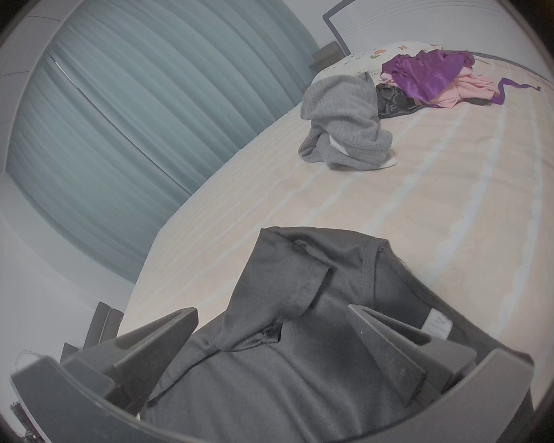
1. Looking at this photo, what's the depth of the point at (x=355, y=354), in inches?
Approximately 3.8 inches.
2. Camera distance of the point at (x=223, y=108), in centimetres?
Approximately 106.8 centimetres.
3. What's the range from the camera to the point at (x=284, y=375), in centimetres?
Approximately 11.0 centimetres.
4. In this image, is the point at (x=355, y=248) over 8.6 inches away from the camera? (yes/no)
No.
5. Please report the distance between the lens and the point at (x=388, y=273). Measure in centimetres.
Approximately 12.0 centimetres.
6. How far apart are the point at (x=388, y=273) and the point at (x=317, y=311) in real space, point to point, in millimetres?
Approximately 72 millimetres.
